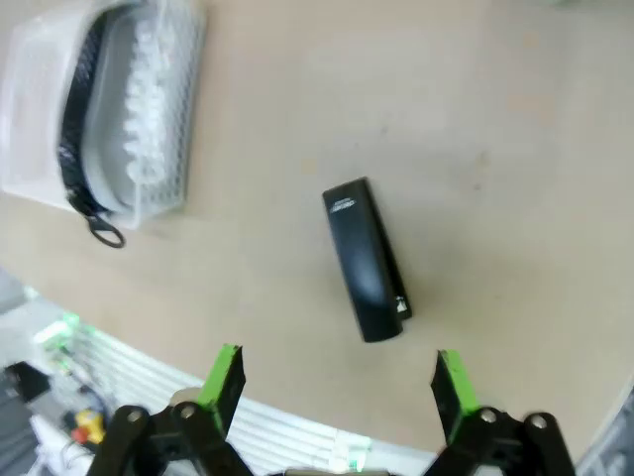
What's the camera's distance to the black oblong stapler at <366, 260>? I need it in cm. Roughly is fine.
24 cm.
For this photo, is the surface at <208, 59> or the surface at <117, 58> closer to the camera?
The surface at <117, 58>.
If I'm looking through this camera, how far away is the surface at <414, 410>? I need it in cm. Roughly is fine.
31 cm.
Is the surface at <45, 170> in excess of 30 cm from the lens?
Yes.
What's the z-distance of the surface at <372, 41> from the camera? I need it in cm. Roughly is fine.
25 cm.
How far into the scene is the surface at <202, 448>, counting from the camera? I need it in cm. Roughly is fine.
8 cm.
Depth of the surface at <395, 284> from the viewer? I need it in cm. Roughly is fine.
28 cm.
Between the surface at <202, 448> and the black oblong stapler at <366, 260>, what's the distance? I need it in cm. Roughly is fine.
18 cm.
